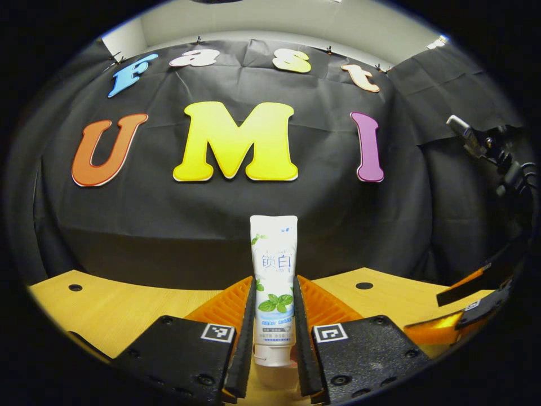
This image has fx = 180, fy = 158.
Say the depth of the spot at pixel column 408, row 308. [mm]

225 mm

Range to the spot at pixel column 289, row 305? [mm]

115 mm

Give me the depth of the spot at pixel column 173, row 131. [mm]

444 mm

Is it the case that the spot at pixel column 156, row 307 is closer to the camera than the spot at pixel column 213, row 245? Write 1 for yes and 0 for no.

1

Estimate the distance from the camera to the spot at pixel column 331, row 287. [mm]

399 mm

